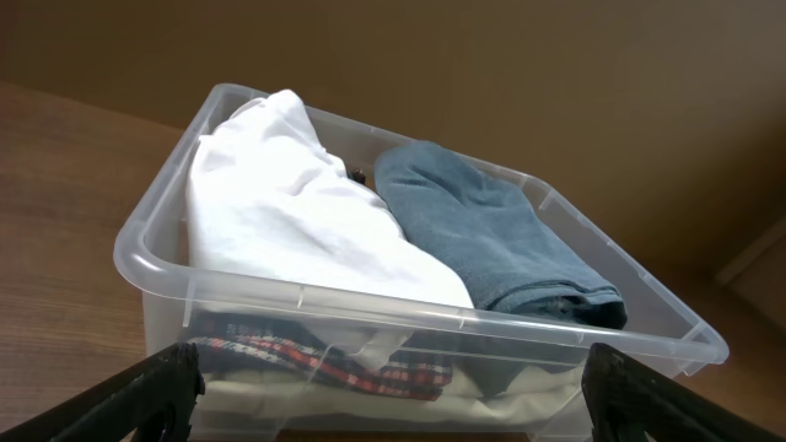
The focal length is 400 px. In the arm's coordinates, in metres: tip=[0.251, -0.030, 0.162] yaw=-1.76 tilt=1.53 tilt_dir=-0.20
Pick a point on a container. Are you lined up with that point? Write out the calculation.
Container: at (258, 403)
Spot straight below the gripper: below the picture
Gap right in the picture ≈ -0.028 m
Gap up in the picture ≈ 0.075 m
Picture right, in the arm's axes = (cos(yaw), sin(yaw)) = (cos(-1.76), sin(-1.76)) = (-0.188, -0.982)
Picture up, in the arm's axes = (-sin(yaw), cos(yaw)) = (0.982, -0.188)
Move = gap right × picture right + gap up × picture up = -0.028 × (-0.188, -0.982) + 0.075 × (0.982, -0.188) = (0.079, 0.013) m
New position = tip + move = (0.251, -0.030) + (0.079, 0.013) = (0.330, -0.017) m
Length of the move = √(0.079² + 0.013²) = 0.080 m
Lined up (within 0.02 m)? 0.080 ≥ 0.02, so no
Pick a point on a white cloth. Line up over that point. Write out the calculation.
White cloth: at (290, 225)
Spot straight below the gripper: below the picture
Gap right in the picture ≈ -0.043 m
Gap up in the picture ≈ 0.131 m
Picture right, in the arm's axes = (cos(yaw), sin(yaw)) = (cos(-1.76), sin(-1.76)) = (-0.188, -0.982)
Picture up, in the arm's axes = (-sin(yaw), cos(yaw)) = (0.982, -0.188)
Move = gap right × picture right + gap up × picture up = -0.043 × (-0.188, -0.982) + 0.131 × (0.982, -0.188) = (0.137, 0.018) m
New position = tip + move = (0.251, -0.030) + (0.137, 0.018) = (0.388, -0.012) m
Length of the move = √(0.137² + 0.018²) = 0.138 m
Lined up to begin with (within 0.02 m)? 0.138 ≥ 0.02, so no
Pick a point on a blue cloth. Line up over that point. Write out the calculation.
Blue cloth: at (464, 215)
Spot straight below the gripper: below the picture
Gap right in the picture ≈ 0.085 m
Gap up in the picture ≈ 0.239 m
Picture right, in the arm's axes = (cos(yaw), sin(yaw)) = (cos(-1.76), sin(-1.76)) = (-0.188, -0.982)
Picture up, in the arm's axes = (-sin(yaw), cos(yaw)) = (0.982, -0.188)
Move = gap right × picture right + gap up × picture up = 0.085 × (-0.188, -0.982) + 0.239 × (0.982, -0.188) = (0.219, -0.128) m
New position = tip + move = (0.251, -0.030) + (0.219, -0.128) = (0.470, -0.158) m
Length of the move = √(0.219² + (-0.128)²) = 0.254 m
Lined up to begin with (within 0.02 m)? 0.254 ≥ 0.02, so no
